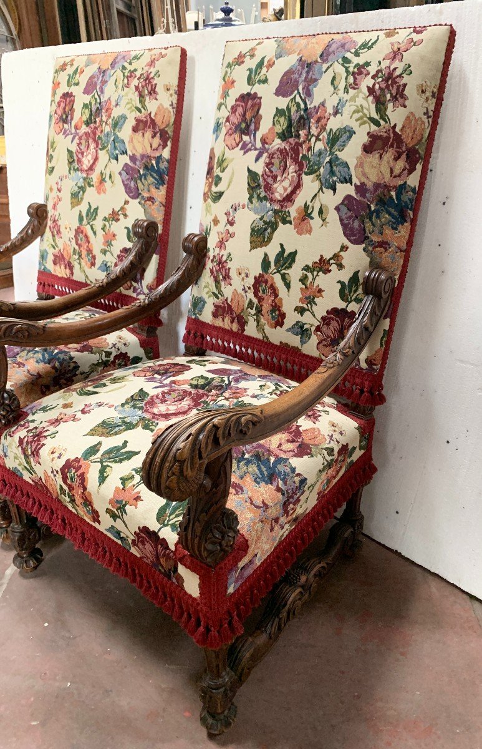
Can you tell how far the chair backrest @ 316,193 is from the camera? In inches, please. 56.5 in
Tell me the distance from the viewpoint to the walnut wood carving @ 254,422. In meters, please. 1.112 m
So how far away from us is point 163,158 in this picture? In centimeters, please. 171.1 cm
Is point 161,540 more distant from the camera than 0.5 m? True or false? True
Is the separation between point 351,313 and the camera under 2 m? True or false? True
